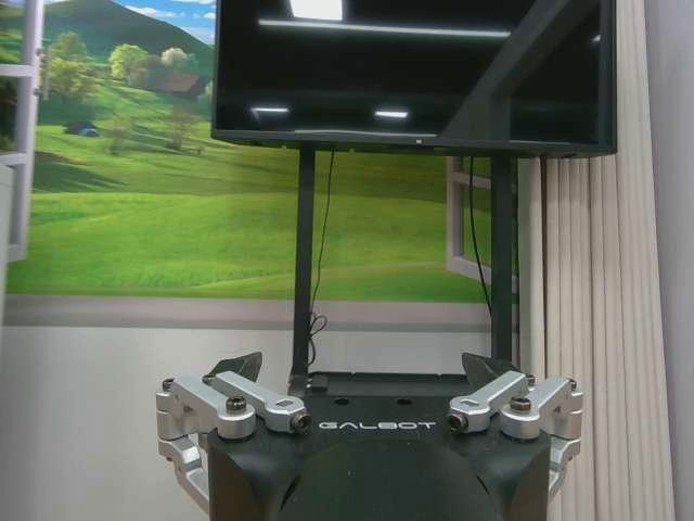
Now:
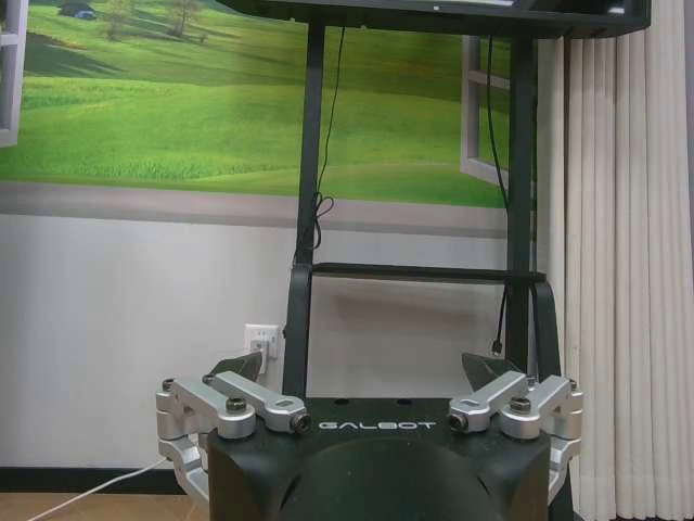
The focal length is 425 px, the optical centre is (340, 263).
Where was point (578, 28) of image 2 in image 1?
[551, 153]
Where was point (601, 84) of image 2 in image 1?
[576, 195]
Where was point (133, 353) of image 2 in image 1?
[141, 454]
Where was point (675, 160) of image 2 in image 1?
[645, 264]
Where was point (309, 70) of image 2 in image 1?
[301, 188]
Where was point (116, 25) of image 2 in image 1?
[118, 141]
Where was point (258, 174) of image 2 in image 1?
[255, 279]
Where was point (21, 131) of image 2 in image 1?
[30, 246]
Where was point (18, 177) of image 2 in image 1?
[28, 290]
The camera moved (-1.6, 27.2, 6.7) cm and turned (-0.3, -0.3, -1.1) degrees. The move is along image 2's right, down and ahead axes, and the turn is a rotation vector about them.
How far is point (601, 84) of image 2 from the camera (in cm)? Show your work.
In image 1: (576, 195)
Lens distortion: small
With the camera's turn undone = (576, 195) rotated by (0.3, 0.3, 1.1) degrees = (580, 197)
Disparity in y = 197 - 84 = 113 px
Pixels from centre = 197 - 263 = -66 px
Depth = (focal length × move down - pixels from centre × move ahead) / disparity = (425 × 27.2 - (-66) × 6.7) / 113 = (11560 - (-442.2)) / 113 = 12002.2 / 113 = 106.2 cm
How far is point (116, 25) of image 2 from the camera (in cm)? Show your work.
In image 1: (118, 141)
Lens distortion: small
With the camera's turn undone = (118, 141) rotated by (0.3, 0.3, 1.1) degrees = (123, 135)
Disparity in y = 135 - 25 = 110 px
Pixels from centre = 135 - 263 = -128 px
Depth = (focal length × move down - pixels from centre × move ahead) / disparity = (425 × 27.2 - (-128) × 6.7) / 110 = (11560 - (-857.6)) / 110 = 12417.6 / 110 = 112.9 cm
